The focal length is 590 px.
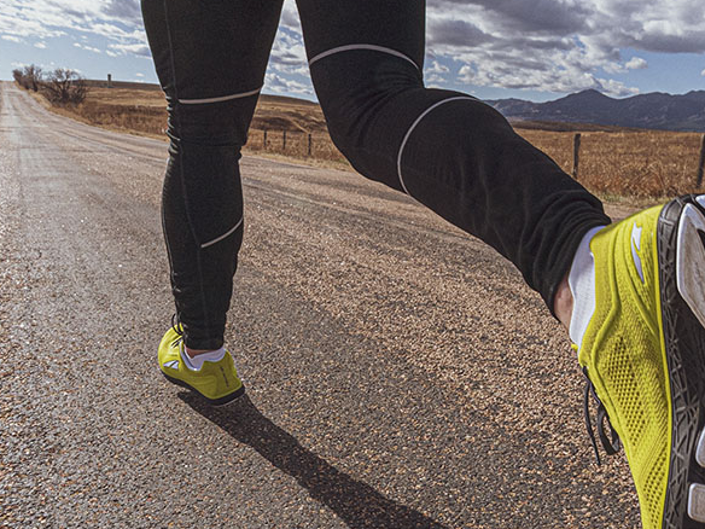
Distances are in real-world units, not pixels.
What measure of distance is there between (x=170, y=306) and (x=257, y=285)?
42 cm

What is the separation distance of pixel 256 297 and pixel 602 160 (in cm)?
1809

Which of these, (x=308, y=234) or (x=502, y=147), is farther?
(x=308, y=234)

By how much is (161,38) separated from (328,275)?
1504 mm

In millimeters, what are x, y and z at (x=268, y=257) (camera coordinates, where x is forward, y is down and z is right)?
(3030, -29, -430)

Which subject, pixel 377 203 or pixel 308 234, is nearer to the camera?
pixel 308 234

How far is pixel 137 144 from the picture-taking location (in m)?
16.4

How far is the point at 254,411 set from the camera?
1.46 m

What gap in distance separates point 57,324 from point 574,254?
5.75 feet

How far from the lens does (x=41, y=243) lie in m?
3.13

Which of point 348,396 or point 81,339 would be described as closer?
point 348,396

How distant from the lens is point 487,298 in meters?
2.41

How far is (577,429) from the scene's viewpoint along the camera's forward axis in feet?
4.46

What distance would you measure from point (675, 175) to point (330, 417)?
12072 millimetres

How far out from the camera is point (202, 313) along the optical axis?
1.49 metres

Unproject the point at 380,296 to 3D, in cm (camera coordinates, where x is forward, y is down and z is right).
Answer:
(240, 14, 12)

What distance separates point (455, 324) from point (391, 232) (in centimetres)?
183

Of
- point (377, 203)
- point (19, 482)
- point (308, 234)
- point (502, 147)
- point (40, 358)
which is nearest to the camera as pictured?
point (502, 147)

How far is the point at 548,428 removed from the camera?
1.36m

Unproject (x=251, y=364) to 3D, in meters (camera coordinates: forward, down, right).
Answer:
(1.74, 0.30, -0.30)

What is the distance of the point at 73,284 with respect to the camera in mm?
2423

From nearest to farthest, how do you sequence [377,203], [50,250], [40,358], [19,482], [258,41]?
[19,482]
[258,41]
[40,358]
[50,250]
[377,203]

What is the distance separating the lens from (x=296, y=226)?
398 centimetres
